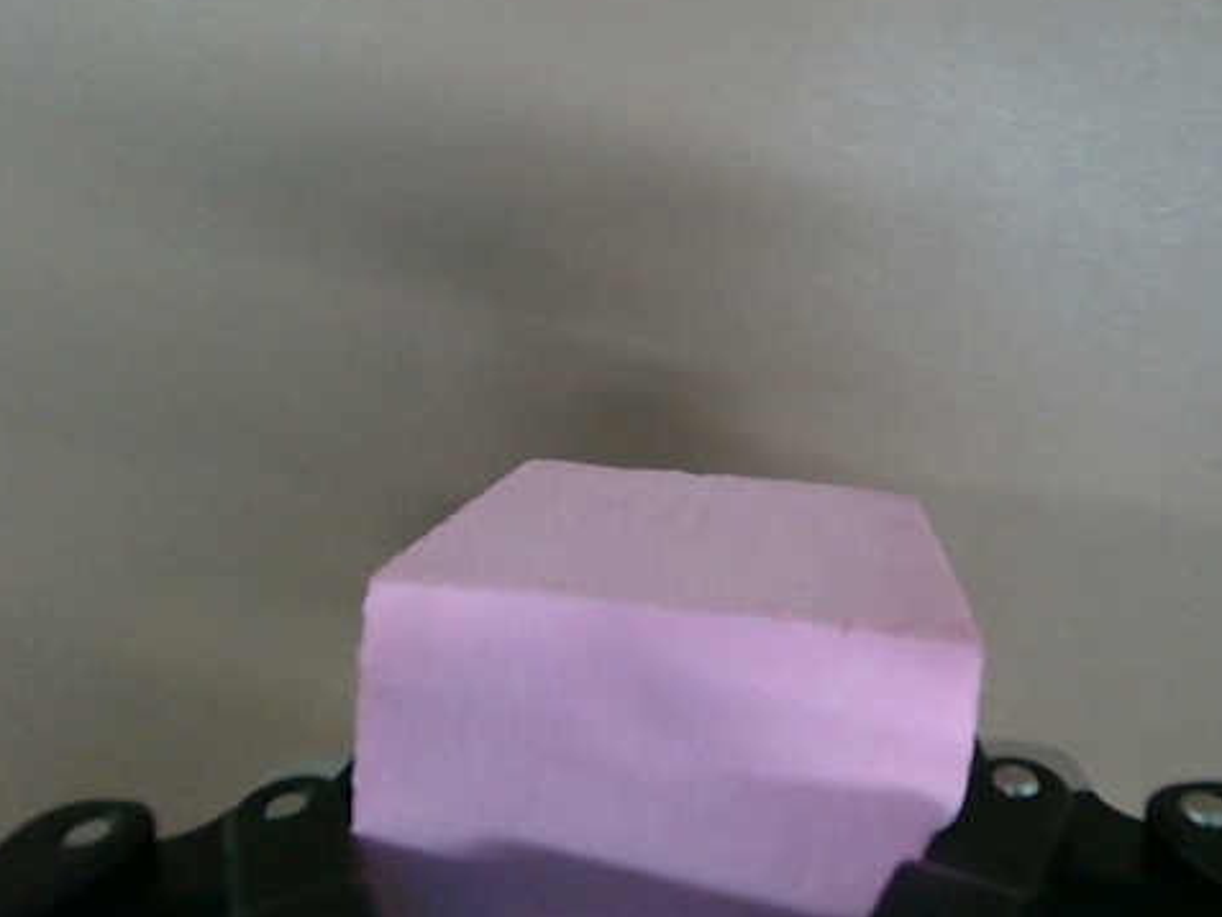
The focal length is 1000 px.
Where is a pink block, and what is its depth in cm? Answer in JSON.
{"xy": [662, 695], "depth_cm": 10.3}
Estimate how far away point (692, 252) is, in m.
0.253
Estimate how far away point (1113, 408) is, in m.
0.251
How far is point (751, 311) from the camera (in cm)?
25.4
